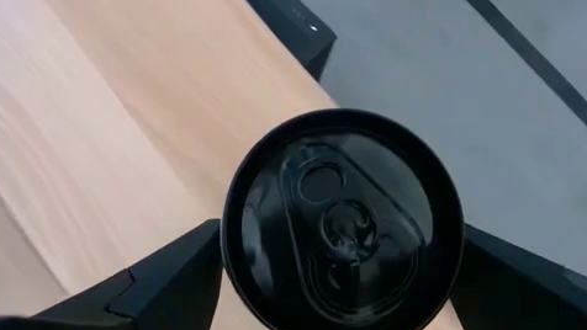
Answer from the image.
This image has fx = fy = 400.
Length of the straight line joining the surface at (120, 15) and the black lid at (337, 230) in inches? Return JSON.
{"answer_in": 9.7}
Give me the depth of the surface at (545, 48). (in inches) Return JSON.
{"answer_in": 55.8}
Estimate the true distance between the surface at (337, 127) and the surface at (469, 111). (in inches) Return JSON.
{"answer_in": 54.3}
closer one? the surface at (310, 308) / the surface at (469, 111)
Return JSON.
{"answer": "surface at (310, 308)"}
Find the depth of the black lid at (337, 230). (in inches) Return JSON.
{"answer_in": 3.5}
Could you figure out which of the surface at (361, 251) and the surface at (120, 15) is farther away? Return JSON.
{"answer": "surface at (120, 15)"}
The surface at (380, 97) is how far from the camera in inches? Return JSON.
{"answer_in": 51.7}
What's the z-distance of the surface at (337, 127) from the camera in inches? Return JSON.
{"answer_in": 3.7}
